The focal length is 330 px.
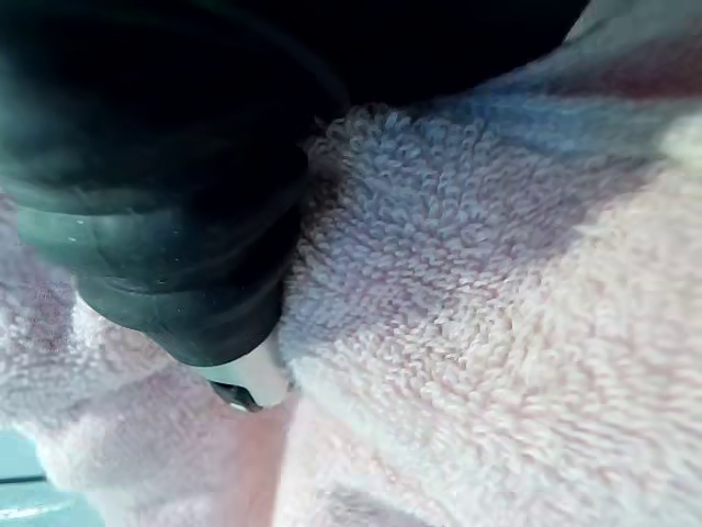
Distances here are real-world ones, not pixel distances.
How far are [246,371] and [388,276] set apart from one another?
3.8 centimetres

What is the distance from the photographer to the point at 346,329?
0.067 metres

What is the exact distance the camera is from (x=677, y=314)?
0.199 ft

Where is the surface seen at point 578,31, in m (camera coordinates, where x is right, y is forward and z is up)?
(0.047, 0.065, 0.048)

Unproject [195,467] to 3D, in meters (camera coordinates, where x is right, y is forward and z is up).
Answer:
(-0.046, 0.104, -0.060)

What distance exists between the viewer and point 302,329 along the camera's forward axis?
7.1 centimetres

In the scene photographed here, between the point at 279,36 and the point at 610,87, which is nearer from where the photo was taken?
the point at 279,36

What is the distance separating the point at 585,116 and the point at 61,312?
11.7cm

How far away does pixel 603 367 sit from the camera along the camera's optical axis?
6.4cm

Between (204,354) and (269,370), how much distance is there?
0.017 meters

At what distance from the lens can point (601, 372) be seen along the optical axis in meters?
0.064

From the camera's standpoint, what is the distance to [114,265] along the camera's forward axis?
55 millimetres

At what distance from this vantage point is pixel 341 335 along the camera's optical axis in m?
0.067

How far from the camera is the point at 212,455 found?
0.342 ft

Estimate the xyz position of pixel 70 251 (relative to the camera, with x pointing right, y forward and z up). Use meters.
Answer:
(-0.044, 0.054, 0.004)

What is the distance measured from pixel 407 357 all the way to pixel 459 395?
0.011 m

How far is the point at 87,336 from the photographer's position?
0.074 metres
